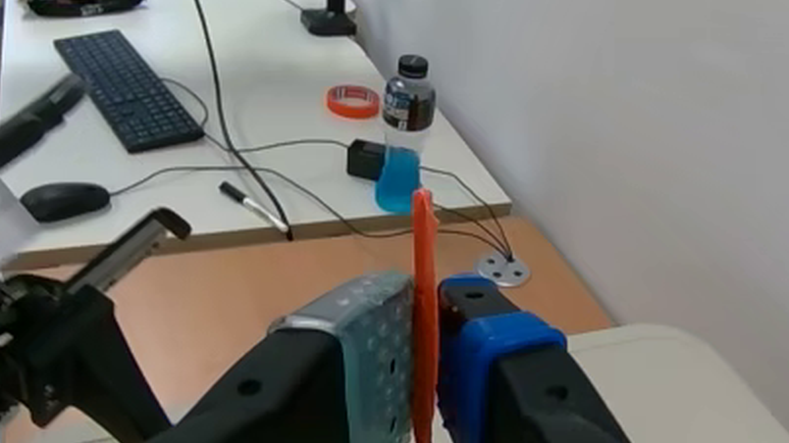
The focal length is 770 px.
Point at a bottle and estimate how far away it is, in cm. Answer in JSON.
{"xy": [407, 95], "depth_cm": 100.7}
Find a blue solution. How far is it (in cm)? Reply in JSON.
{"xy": [399, 181], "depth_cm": 110.4}
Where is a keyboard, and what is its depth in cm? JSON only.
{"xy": [146, 118], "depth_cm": 116.4}
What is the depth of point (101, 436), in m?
0.482
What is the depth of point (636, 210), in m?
0.946
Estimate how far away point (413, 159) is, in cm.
109.4
